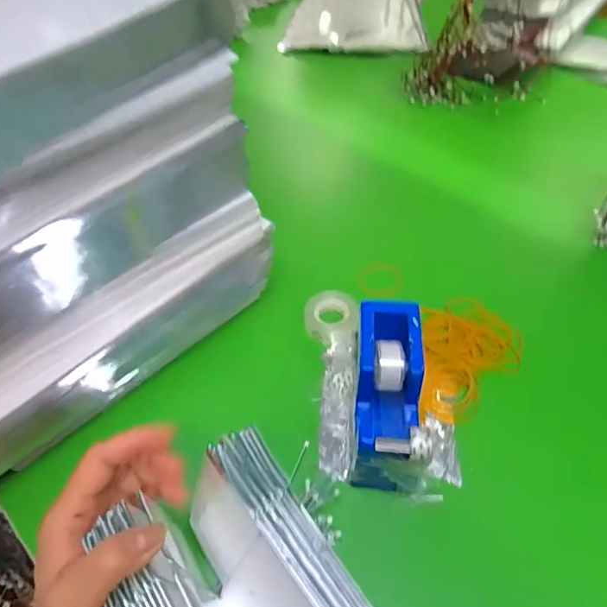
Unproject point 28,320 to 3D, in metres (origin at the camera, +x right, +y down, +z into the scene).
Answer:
(-0.178, 0.011, 0.310)

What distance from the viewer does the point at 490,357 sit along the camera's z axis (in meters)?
0.443

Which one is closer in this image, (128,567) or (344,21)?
(128,567)

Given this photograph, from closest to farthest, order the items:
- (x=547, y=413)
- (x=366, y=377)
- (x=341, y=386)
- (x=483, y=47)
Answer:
(x=366, y=377) → (x=341, y=386) → (x=547, y=413) → (x=483, y=47)

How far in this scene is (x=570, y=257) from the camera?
0.594 m

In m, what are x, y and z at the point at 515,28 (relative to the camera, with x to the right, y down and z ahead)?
(0.261, -0.339, 0.601)

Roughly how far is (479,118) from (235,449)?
0.596m

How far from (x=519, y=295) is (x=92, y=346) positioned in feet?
1.695

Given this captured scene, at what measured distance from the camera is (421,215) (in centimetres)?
71.9

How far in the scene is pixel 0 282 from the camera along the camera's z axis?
0.921 ft

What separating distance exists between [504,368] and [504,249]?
27.0cm

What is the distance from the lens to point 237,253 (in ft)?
1.322

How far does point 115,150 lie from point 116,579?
23.1 centimetres

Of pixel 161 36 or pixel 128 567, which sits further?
pixel 161 36

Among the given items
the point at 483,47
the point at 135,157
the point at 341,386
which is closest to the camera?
the point at 135,157

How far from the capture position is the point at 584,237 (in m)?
0.586

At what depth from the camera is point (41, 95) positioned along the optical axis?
0.242 meters

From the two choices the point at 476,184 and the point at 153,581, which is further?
the point at 476,184

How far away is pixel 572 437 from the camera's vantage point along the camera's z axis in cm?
53.7

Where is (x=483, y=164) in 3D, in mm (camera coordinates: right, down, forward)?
(251, -195, 683)

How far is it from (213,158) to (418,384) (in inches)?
8.76

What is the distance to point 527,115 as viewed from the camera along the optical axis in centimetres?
64.5

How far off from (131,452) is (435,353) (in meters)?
0.275
